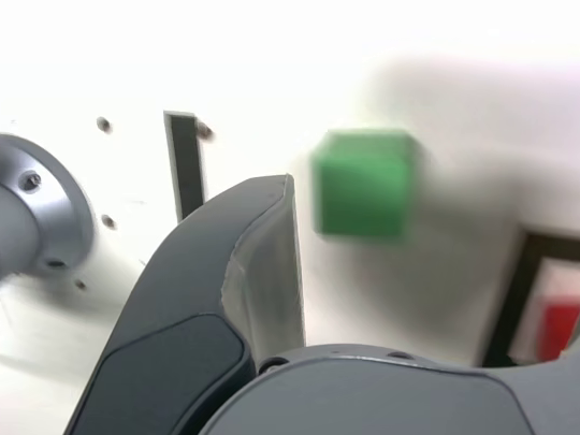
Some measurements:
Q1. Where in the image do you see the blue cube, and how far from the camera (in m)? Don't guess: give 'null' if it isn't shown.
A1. null

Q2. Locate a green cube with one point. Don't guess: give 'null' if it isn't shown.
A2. [365, 184]

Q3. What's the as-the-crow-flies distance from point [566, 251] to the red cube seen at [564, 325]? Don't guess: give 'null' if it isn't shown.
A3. 0.038 metres

